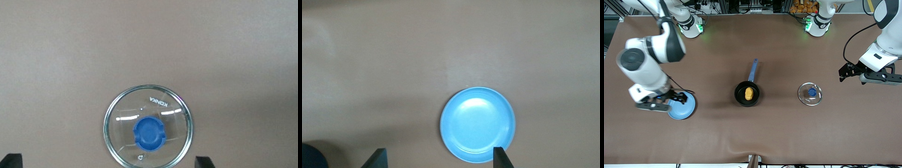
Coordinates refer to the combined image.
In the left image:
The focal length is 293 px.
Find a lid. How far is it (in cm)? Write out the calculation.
Position in the image: (148, 128)
Opposite edges: (103, 128), (192, 128)
Size in the image = 192 - 103 = 89 px
True size ≈ 17.3 cm
Distance = focal length · true size / size in the image = 293 · 17.3 / 89 = 57.0 cm
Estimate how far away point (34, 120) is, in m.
0.578
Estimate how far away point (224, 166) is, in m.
0.565
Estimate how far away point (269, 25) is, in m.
0.571
